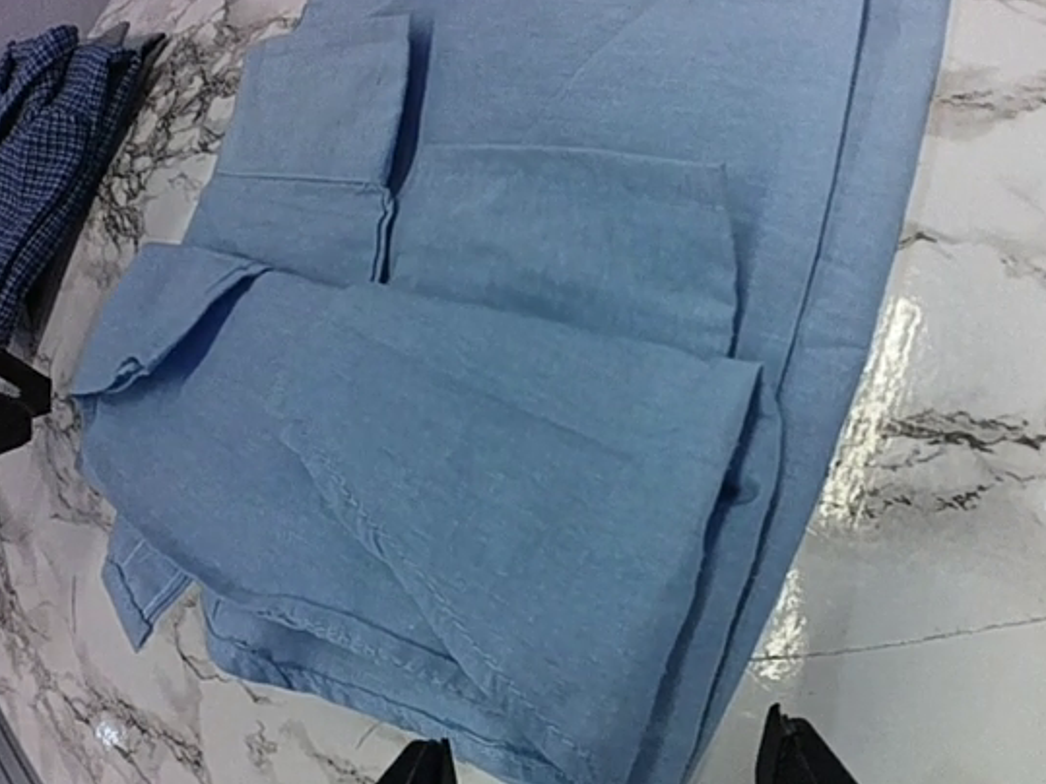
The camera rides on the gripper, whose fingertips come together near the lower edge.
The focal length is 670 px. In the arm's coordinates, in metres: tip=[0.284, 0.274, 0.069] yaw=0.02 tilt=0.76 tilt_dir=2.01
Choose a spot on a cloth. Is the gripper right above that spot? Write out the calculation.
Cloth: at (761, 78)
Where the gripper would land: (618, 754)
Error right in the picture ≈ 0.035 m
Error up in the picture ≈ 0.156 m
Picture right, in the arm's axes = (cos(yaw), sin(yaw)) = (cos(0.02), sin(0.02)) = (1.000, 0.020)
Picture up, in the arm's axes = (-sin(yaw), cos(yaw)) = (-0.020, 1.000)
Move = error right * picture right + error up * picture up = 0.035 * (1.000, 0.020) + 0.156 * (-0.020, 1.000) = (0.032, 0.157) m
Target = tip + move = (0.284, 0.274) + (0.032, 0.157) = (0.316, 0.431) m
Length of the move = sqrt(0.032^2 + 0.157^2) = 0.160 m
Lined up (within 0.02 m)? 0.160 >= 0.02, so no
